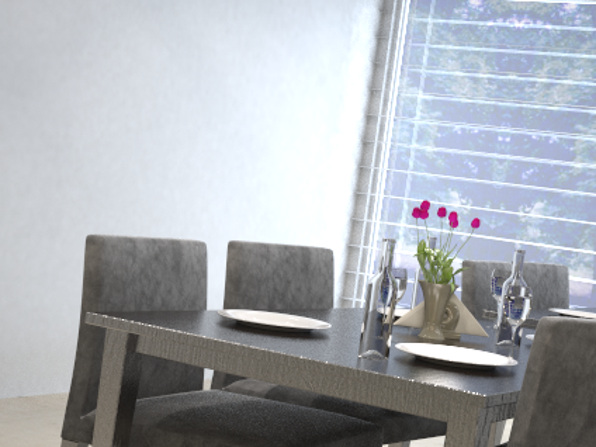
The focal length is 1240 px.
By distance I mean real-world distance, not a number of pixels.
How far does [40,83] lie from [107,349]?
8.58 ft

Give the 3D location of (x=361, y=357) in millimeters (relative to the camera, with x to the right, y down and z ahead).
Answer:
(107, 221, 2074)

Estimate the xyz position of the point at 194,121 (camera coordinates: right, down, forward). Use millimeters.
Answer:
(-443, -444, 5444)

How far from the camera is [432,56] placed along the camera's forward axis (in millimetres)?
6535

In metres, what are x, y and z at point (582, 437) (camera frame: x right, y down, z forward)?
(0.43, 0.32, 1.85)

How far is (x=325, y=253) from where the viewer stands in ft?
10.4

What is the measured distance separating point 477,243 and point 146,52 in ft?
6.91

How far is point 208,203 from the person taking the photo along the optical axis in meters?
5.60

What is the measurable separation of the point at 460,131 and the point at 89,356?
427cm

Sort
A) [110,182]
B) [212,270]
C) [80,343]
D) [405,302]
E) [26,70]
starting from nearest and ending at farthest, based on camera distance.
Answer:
1. [80,343]
2. [26,70]
3. [110,182]
4. [212,270]
5. [405,302]

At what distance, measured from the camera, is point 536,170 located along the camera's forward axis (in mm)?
6176

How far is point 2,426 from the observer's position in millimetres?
4269

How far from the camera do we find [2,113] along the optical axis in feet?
14.9

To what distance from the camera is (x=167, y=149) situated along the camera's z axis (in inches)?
210

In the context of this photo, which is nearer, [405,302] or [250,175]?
[250,175]

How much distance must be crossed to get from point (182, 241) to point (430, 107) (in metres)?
4.04

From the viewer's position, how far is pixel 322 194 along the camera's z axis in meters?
6.36

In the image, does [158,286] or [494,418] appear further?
[158,286]

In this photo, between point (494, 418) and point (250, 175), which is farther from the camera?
point (250, 175)

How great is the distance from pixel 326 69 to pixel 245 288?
3.45 meters

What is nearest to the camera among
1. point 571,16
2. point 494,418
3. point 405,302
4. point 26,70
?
point 494,418

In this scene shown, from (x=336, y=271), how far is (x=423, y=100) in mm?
1016

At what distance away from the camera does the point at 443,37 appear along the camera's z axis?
651cm
